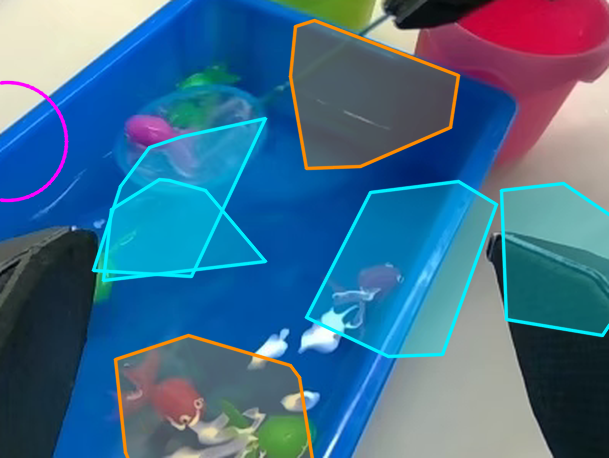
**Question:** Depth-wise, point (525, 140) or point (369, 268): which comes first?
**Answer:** Point (369, 268).

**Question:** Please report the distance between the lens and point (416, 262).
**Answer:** 23.8 centimeters.

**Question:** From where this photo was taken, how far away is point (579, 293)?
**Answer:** 7.7 centimeters.

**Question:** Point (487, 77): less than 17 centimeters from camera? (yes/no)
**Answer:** No.

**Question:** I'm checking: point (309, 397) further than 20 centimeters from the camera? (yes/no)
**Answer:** Yes.

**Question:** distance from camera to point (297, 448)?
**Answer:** 23.7 centimeters.

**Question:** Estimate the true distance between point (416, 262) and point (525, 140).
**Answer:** 17.0 centimeters.

